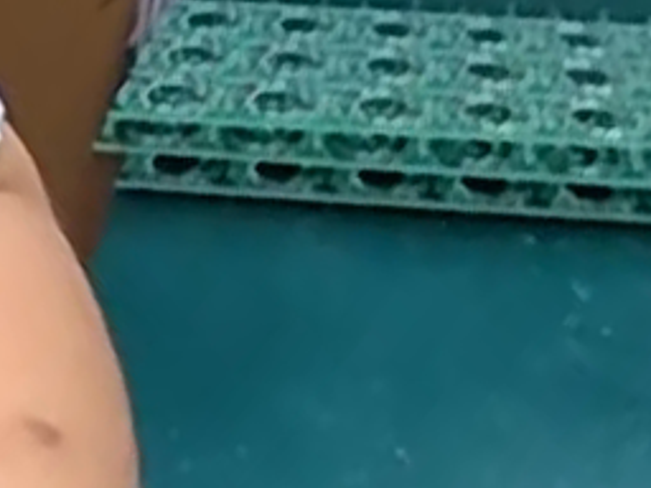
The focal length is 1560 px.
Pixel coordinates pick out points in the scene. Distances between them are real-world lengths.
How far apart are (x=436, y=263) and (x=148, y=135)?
10.0 centimetres

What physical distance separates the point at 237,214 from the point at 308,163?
2.8 cm

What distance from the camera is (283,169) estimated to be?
0.50 m

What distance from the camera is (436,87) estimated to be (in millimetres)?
516

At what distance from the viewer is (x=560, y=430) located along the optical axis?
0.38 m

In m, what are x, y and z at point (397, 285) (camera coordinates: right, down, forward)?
(0.022, 0.013, 0.465)

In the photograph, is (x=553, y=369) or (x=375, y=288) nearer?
(x=553, y=369)

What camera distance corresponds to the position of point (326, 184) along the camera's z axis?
499mm

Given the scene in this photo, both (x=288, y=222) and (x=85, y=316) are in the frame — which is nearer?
(x=85, y=316)

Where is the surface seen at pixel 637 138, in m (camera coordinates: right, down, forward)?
(0.099, -0.033, 0.492)

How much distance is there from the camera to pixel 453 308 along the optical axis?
45.4 cm

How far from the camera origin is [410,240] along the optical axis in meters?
0.49

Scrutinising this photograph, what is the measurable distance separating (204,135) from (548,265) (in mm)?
117

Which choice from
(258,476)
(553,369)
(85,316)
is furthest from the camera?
(553,369)

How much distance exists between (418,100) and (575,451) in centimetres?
16.5

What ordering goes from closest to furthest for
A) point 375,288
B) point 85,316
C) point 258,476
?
point 85,316
point 258,476
point 375,288

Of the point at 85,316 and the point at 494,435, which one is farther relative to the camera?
the point at 494,435

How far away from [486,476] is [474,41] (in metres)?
0.22

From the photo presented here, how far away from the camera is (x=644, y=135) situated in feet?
1.62

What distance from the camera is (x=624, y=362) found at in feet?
1.36

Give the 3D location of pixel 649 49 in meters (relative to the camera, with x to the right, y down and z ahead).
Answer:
(0.115, -0.069, 0.555)

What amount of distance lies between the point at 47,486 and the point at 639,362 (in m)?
0.23

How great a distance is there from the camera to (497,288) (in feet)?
1.52
